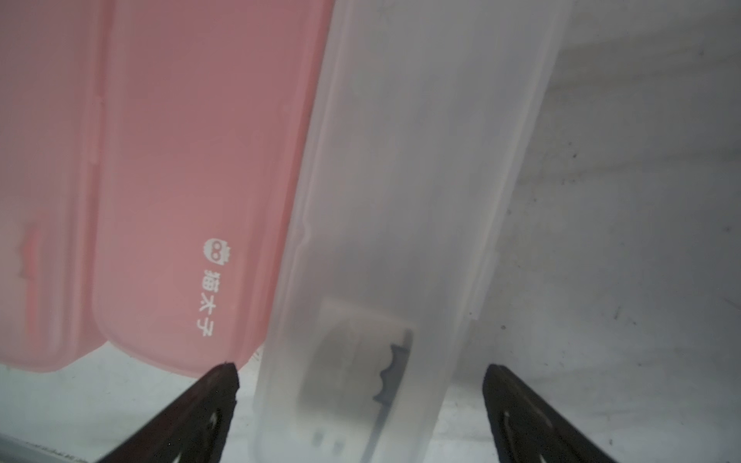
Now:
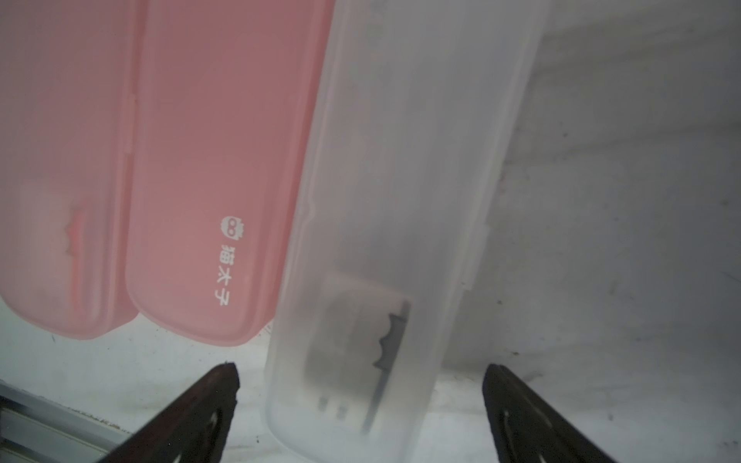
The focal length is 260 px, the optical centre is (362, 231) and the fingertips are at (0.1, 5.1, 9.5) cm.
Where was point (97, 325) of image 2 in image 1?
[58, 356]
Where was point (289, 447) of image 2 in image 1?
out of view
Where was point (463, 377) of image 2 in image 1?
[464, 404]
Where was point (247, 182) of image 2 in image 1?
[234, 202]
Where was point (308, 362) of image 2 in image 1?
[302, 394]
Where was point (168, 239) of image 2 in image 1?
[142, 262]
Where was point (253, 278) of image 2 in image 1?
[240, 305]
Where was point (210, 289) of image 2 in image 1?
[191, 318]
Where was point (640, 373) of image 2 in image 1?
[641, 397]
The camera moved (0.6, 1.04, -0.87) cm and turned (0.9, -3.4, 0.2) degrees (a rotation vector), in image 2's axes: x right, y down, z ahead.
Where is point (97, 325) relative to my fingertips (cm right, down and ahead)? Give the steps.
Match in image 1: (58, 356)
Lens distortion: small
Without the rotation = (58, 356) rotated by (-0.9, 3.4, -0.2) degrees = (91, 354)
Disparity in y = 354 - 325 = 29 px
Pixels from centre = 354 - 231 = 123 px
Depth = (focal length · move down - pixels from centre · move ahead) / disparity = (260 · 1.04 - 123 · (-0.87)) / 29 = (270.4 - (-107.01)) / 29 = 377.41 / 29 = 13.0 cm
Right of the camera ≈ -13.3 cm
Down from the camera ≈ 4.4 cm
Offset = (right, down, depth) - fingertips = (-13.3, 4.4, 13.0) - (0.1, 5.1, 9.5) = (-13.4, -0.7, 3.5) cm
Would the fingertips close on that exact spot? no
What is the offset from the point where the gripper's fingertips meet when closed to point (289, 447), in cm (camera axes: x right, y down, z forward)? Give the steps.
Match in image 1: out of view, so can't triangulate
Estimated depth ≈ 12.7 cm
Right of the camera ≈ -3.5 cm
Down from the camera ≈ 9.9 cm
Offset = (right, down, depth) - fingertips = (-3.5, 9.9, 12.7) - (0.1, 5.1, 9.5) = (-3.6, 4.8, 3.2) cm
Would the fingertips close on that exact spot? no
